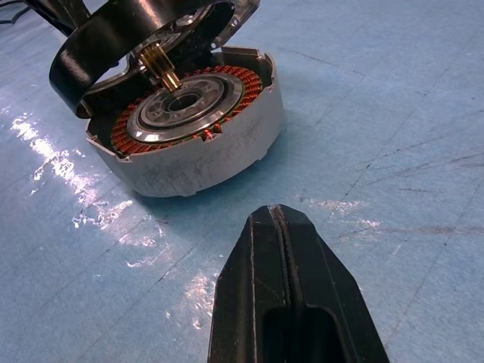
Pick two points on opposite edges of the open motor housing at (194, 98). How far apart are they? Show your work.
Real size ≈ 9.9 cm
Opposite edges: (61, 98), (281, 98)
Size in the image = 281 − 61 = 220 px
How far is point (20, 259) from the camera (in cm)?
14.8
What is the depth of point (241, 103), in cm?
13.7
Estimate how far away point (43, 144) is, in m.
0.224
